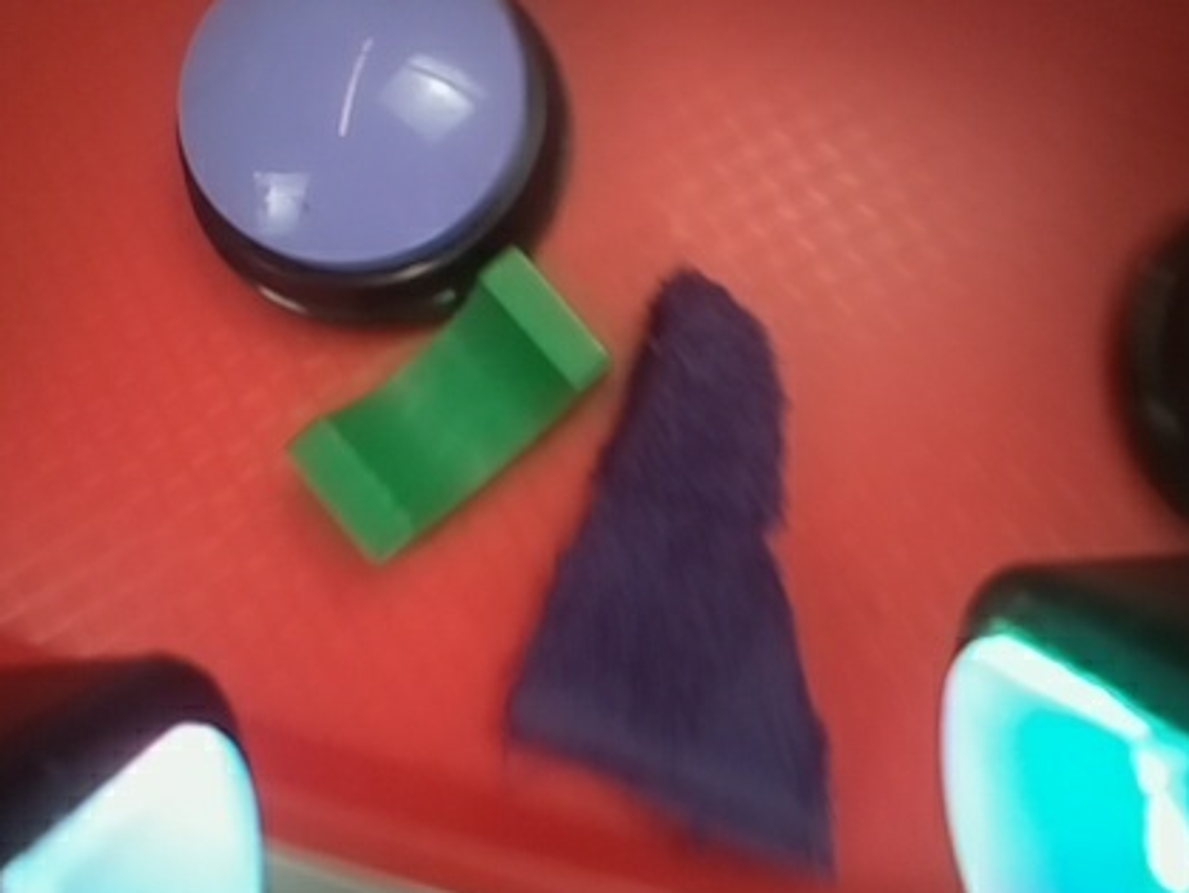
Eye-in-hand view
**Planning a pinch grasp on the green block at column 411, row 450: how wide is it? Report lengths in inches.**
About 1.2 inches, judging by the image.

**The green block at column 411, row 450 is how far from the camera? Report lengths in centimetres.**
That's 19.3 centimetres.

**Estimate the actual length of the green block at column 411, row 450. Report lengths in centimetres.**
I'd guess 6.0 centimetres.

